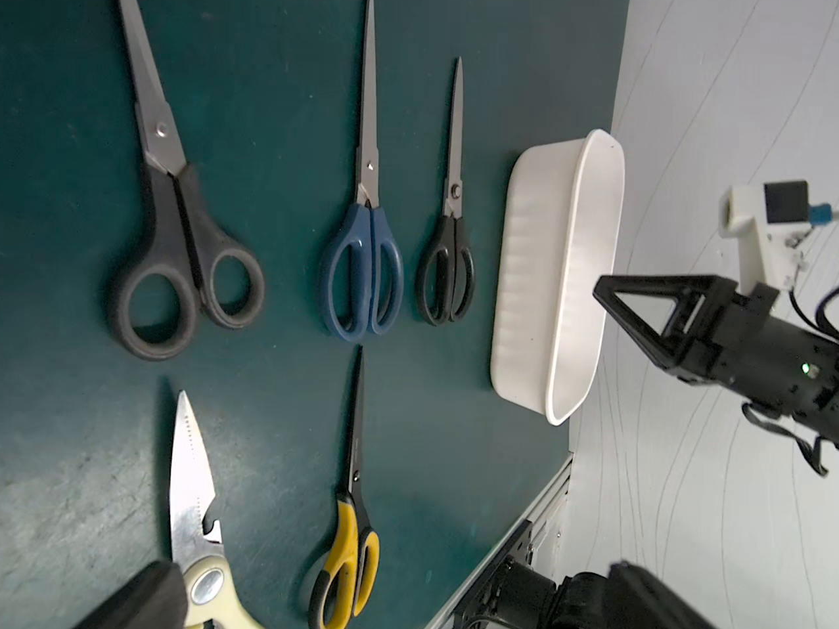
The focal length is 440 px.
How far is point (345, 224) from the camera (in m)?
0.23
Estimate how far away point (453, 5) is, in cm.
28.2
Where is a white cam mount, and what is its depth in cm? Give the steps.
Location: (772, 217)
Opposite edges: (777, 183), (785, 291)
Size in pixels = √((785 - 777)² + (291 - 183)²) = 108 px
Physical size ≈ 7.3 cm
Depth = focal length · physical size / size in pixels = 440 · 7.3 / 108 = 29.7 cm
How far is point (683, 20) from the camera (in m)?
0.59
